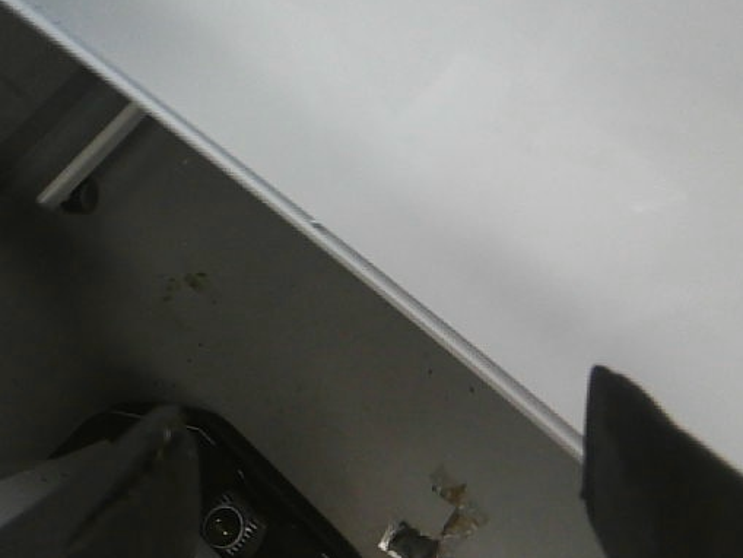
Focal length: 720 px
Input: Which direction, left or right, aligns the end effector with the whiteboard at (530, 111)?
1) left
2) right
Output: 2)
Input: In the gripper's frame of reference, is the whiteboard at (530, 111) up or down from the jaws' axis, and how much (cm)? No need to be exact.
Output: 2 cm up.
Input: How far ahead of the fingertips, in the direction they point, is the whiteboard at (530, 111)?
1) 13 cm
2) 38 cm
3) 22 cm
Output: 3)
